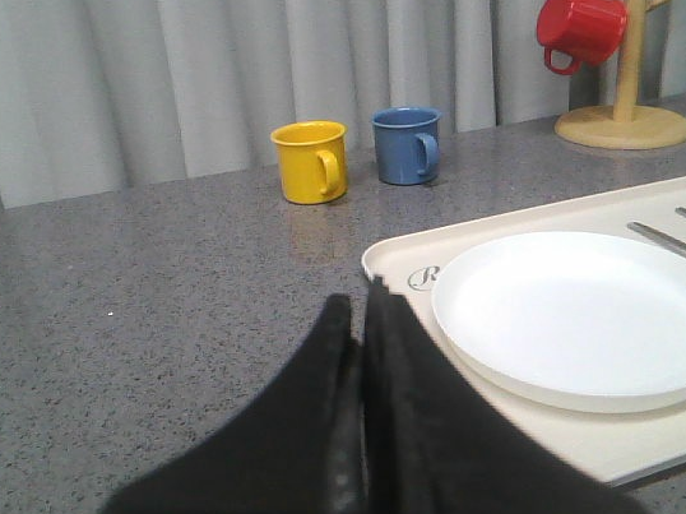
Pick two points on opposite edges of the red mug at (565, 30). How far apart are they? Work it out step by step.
True size ≈ 9.4 cm
Endpoints: (536, 23), (618, 44)
Size in pixels = sqrt((618 - 536)^2 + (44 - 23)^2) = 85 px
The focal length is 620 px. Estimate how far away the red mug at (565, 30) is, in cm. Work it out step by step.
Depth = focal length * true size / size in pixels = 620 * 9.4 / 85 = 68.6 cm
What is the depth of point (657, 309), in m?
0.41
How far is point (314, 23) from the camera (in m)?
0.72
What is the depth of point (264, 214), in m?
0.62
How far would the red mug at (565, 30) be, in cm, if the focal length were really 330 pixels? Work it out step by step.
Depth = focal length * true size / size in pixels = 330 * 9.4 / 85 = 36.5 cm
